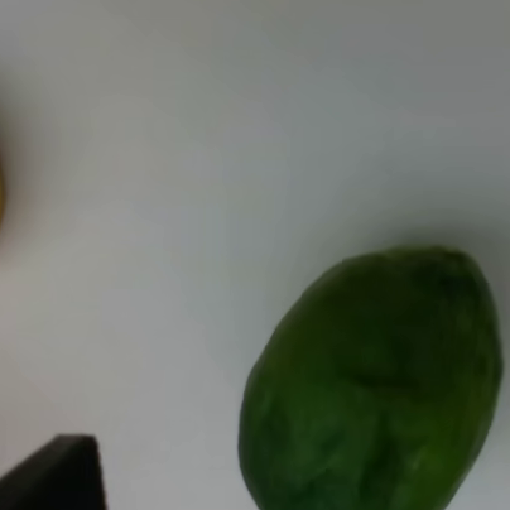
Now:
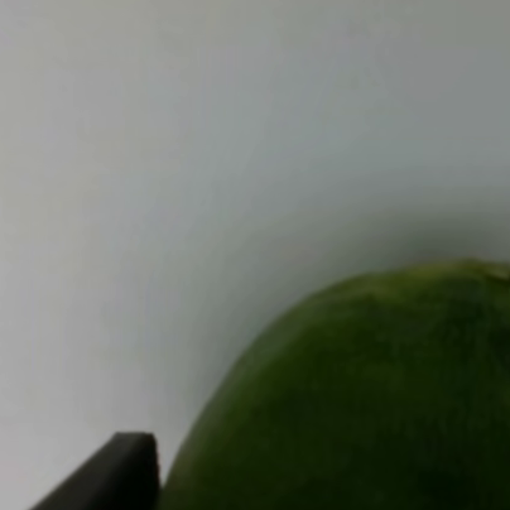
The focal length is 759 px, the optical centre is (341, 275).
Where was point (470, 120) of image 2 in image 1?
[455, 185]
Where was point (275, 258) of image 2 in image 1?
[328, 260]
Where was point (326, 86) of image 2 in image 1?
[368, 157]
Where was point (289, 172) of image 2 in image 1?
[341, 208]
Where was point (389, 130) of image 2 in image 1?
[405, 187]
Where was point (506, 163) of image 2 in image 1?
[475, 213]
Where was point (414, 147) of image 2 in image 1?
[420, 198]
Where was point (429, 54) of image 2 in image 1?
[433, 144]
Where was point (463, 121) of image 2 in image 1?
[451, 185]
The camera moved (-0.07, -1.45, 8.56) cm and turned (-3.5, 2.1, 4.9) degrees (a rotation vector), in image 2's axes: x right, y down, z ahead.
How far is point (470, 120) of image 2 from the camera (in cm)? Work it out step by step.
Same point in image 1: (455, 185)
Lens distortion: small
With the camera's turn undone = (455, 185) rotated by (3.5, -2.1, -4.9) degrees = (418, 130)
Parallax in x = 418 - 470 = -52 px
Pixels from centre = 418 - 341 = 77 px
Depth = (focal length × move right - pixels from centre × move ahead) / parallax = (759 × (-0.07) - 77 × 8.56) / (-52) = (-53.13 - 659.12) / (-52) = -712.25 / (-52) = 13.7 cm
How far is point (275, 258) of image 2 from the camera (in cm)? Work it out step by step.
Same point in image 1: (328, 260)
Lens distortion: small
With the camera's turn undone = (328, 260) rotated by (3.5, -2.1, -4.9) degrees = (297, 216)
Parallax in y = 216 - 258 = -42 px
Pixels from centre = 216 - 275 = -59 px
Depth = (focal length × move down - pixels from centre × move ahead) / parallax = (759 × (-1.45) - (-59) × 8.56) / (-42) = (-1100.55 - (-505.04)) / (-42) = -595.51 / (-42) = 14.2 cm
